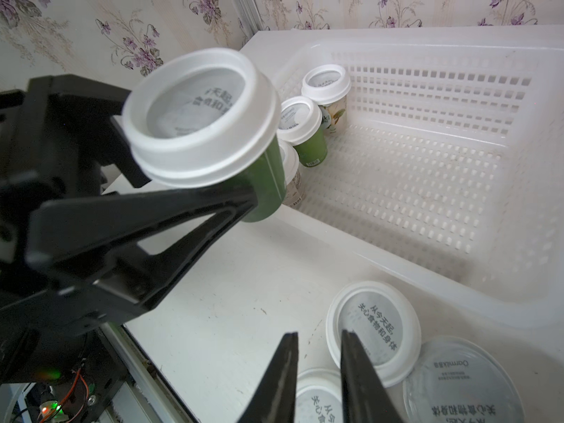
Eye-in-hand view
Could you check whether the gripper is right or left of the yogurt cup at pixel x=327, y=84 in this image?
Left.
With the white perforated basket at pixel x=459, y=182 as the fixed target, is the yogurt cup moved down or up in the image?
Down.
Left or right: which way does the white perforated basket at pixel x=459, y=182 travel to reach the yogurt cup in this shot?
Left.
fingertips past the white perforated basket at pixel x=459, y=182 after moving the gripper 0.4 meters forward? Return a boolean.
True
